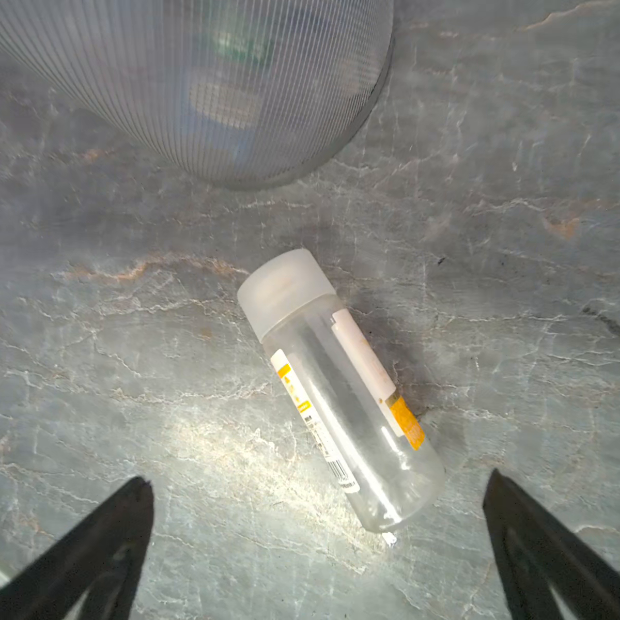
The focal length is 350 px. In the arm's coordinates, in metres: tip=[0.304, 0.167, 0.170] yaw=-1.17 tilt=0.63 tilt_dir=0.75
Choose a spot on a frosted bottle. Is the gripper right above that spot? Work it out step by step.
Frosted bottle: pixel (372, 442)
Where the gripper would land: (358, 418)
Offset right in the image ≈ 0.007 m
Offset up in the image ≈ -0.012 m
Image right, in the arm's axes = (cos(yaw), sin(yaw)) = (cos(-1.17), sin(-1.17)) = (0.390, -0.921)
Image up, in the arm's axes = (-sin(yaw), cos(yaw)) = (0.921, 0.390)
Move = offset right * image right + offset up * image up = 0.007 * (0.390, -0.921) + (-0.012) * (0.921, 0.390) = (-0.008, -0.011) m
Target = tip + move = (0.304, 0.167) + (-0.008, -0.011) = (0.296, 0.156) m
Distance to move = sqrt((-0.008)^2 + (-0.011)^2) = 0.014 m
Lined up (within 0.02 m)? 0.014 < 0.02, so yes
